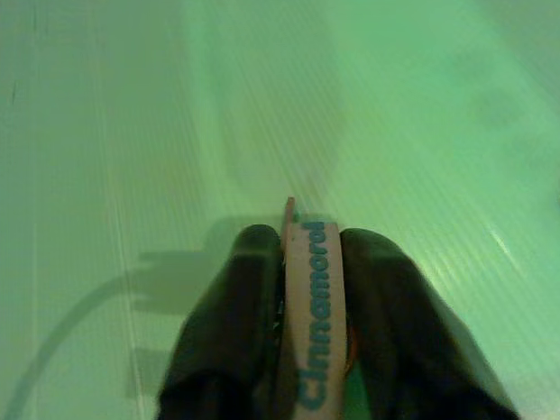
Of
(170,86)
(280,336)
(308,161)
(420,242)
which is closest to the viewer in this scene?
(280,336)

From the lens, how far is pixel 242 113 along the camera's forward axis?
149 millimetres

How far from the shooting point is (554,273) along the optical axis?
0.318ft

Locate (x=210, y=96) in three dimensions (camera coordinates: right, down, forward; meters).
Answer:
(-0.030, -0.049, 0.158)

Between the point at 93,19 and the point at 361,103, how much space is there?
0.172 m

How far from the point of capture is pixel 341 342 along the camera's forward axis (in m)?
0.073

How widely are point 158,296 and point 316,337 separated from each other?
7.4 centimetres

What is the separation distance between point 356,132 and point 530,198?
0.057 metres

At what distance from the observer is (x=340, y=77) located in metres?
0.142

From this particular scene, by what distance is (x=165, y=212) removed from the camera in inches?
5.61

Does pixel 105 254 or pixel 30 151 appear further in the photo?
pixel 30 151

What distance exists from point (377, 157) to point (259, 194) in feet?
0.142

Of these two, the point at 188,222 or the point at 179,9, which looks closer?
the point at 188,222

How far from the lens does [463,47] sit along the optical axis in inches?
5.21

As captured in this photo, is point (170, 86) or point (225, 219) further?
point (170, 86)

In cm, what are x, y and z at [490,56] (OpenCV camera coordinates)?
(7.4, -5.4, 12.8)

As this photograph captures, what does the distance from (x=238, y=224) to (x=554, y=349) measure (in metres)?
0.097

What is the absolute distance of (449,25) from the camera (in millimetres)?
138

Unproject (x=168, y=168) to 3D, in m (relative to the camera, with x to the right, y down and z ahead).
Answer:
(-0.046, -0.017, 0.150)

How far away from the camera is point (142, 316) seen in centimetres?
12.8

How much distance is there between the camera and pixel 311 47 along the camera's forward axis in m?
0.153

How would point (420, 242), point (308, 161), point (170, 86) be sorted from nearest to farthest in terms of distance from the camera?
point (420, 242) → point (308, 161) → point (170, 86)

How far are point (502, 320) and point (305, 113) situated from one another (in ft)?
0.307
